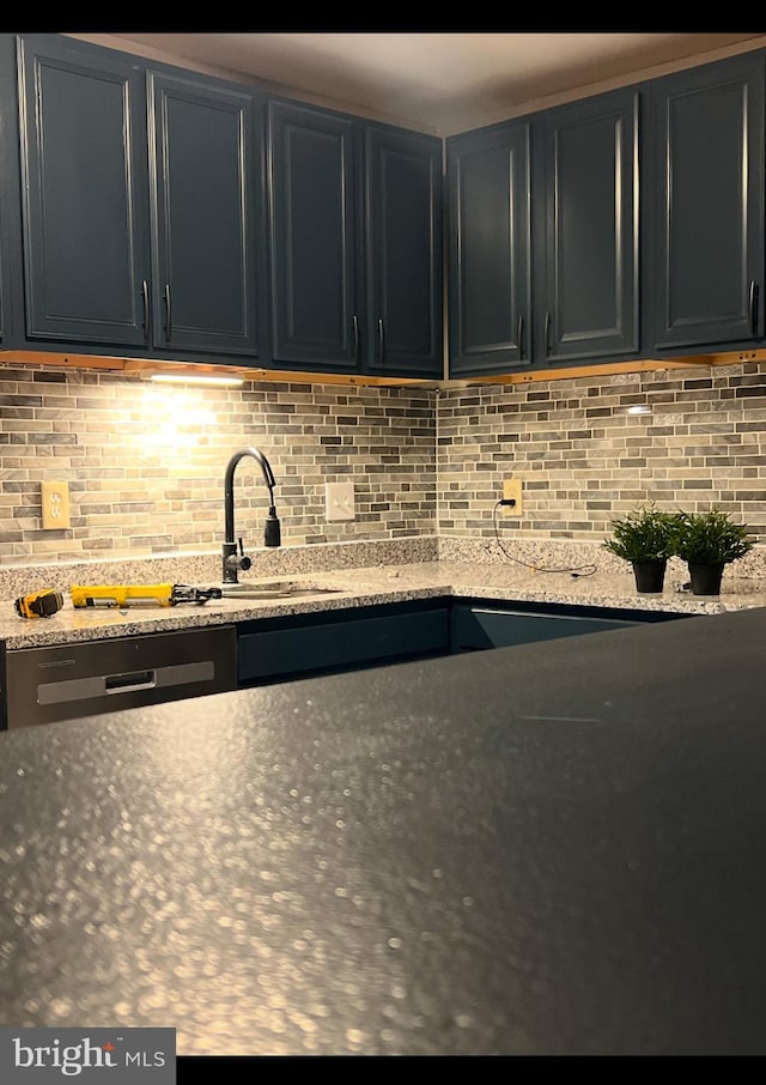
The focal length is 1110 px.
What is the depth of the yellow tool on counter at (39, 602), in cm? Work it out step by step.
Opposite edges: (15, 610), (64, 600)
True size ≈ 12.9 cm
Size in pixels = sqrt((64 - 15)^2 + (610 - 600)^2) = 50 px
Distance = focal length * true size / size in pixels = 1110 * 12.9 / 50 = 286.4 cm
